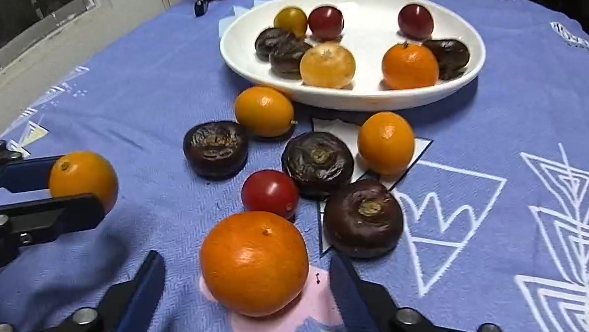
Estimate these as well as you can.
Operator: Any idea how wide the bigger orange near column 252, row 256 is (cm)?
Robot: around 4.3 centimeters
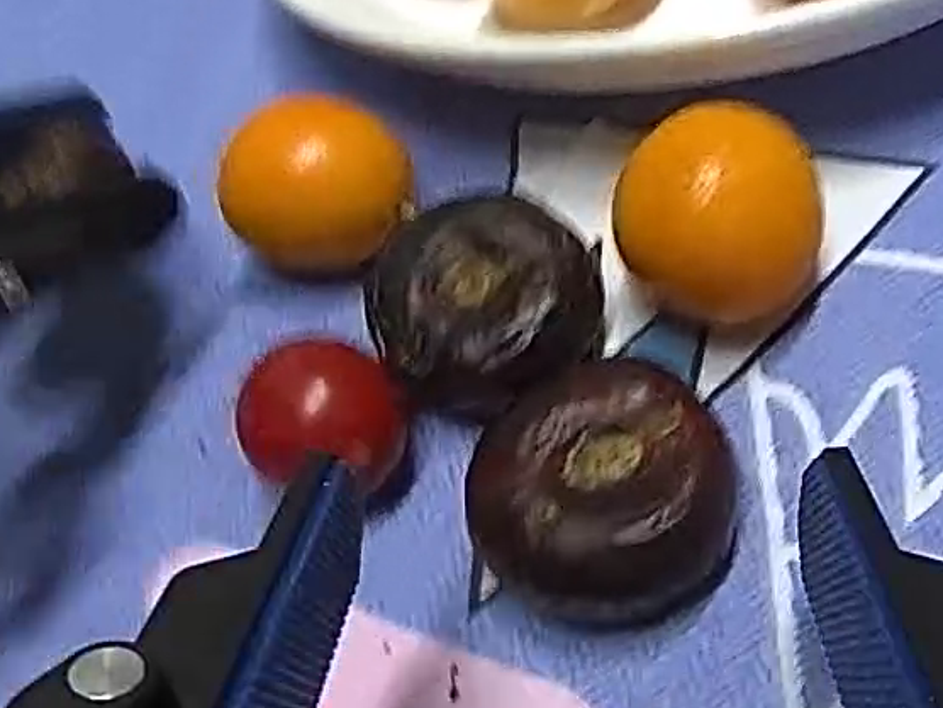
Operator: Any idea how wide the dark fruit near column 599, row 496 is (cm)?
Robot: around 3.9 centimeters
